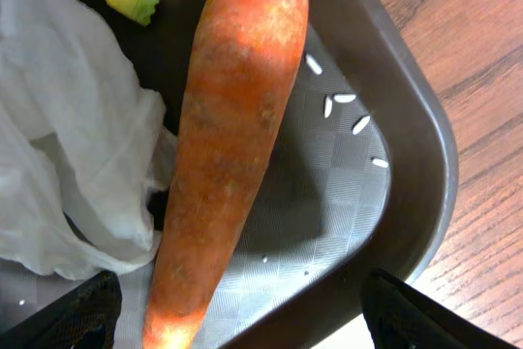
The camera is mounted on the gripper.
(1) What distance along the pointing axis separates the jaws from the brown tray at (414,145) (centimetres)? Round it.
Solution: roughly 3 cm
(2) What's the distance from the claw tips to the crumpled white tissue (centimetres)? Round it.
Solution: roughly 7 cm
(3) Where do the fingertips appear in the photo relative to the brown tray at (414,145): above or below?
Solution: below
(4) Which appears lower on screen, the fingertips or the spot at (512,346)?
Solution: the spot at (512,346)
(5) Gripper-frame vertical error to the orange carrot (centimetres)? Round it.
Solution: up by 4 cm
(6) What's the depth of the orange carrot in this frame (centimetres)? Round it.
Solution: roughly 8 cm
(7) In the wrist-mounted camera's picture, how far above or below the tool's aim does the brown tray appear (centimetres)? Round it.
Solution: up by 4 cm
